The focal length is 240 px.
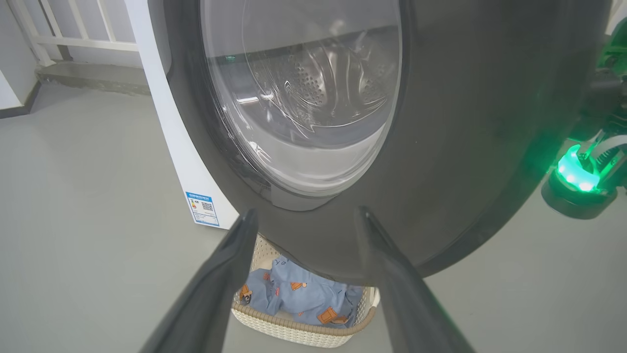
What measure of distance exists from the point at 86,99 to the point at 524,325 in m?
1.80

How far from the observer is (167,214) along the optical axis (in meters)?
0.66

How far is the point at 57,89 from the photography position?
1155 mm

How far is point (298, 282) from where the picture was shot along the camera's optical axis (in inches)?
17.08

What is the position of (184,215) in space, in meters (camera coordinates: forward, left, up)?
(0.665, 0.354, -0.121)

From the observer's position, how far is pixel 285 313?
0.44 metres

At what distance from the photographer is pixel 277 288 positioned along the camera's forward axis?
0.46 meters

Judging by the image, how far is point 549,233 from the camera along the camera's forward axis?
2.402 ft

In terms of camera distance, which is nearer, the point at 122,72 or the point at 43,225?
the point at 43,225

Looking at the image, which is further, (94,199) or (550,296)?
(94,199)

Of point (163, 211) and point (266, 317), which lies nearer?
point (266, 317)

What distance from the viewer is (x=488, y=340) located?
47.5 cm

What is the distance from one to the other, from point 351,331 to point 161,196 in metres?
0.64

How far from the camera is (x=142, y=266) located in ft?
1.77

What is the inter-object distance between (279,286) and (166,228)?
0.37 m

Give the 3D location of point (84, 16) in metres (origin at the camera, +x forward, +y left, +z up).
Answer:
(1.016, 1.027, 0.697)

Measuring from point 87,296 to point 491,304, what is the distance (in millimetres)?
868

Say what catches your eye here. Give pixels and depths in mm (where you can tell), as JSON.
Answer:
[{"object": "clothes", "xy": [303, 294], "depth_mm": 424}, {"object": "steel drum", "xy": [318, 83]}, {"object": "white railing", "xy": [73, 38], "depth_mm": 1072}]
